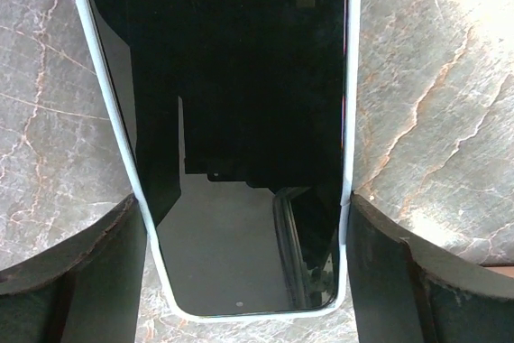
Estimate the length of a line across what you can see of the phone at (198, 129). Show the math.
True size ≈ 7.8 cm
Endpoints: (114, 129), (353, 129)
Size in pixels = 353 - 114 = 239 px
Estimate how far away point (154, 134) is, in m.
0.127
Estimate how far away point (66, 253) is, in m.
0.089
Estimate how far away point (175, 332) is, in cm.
19.8
